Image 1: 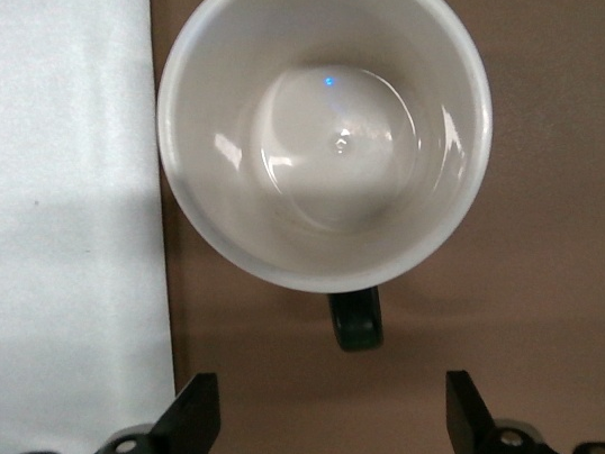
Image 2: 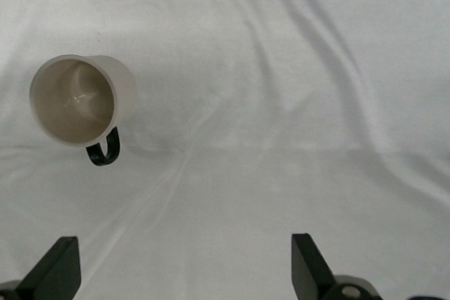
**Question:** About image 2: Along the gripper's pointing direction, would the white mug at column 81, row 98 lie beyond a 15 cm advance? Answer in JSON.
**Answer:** {"result": true}

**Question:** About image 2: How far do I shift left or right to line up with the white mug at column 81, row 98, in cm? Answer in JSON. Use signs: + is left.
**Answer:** {"left_cm": 14.4}

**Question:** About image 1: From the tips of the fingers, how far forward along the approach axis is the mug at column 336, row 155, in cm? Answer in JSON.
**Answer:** {"result_cm": 5.3}

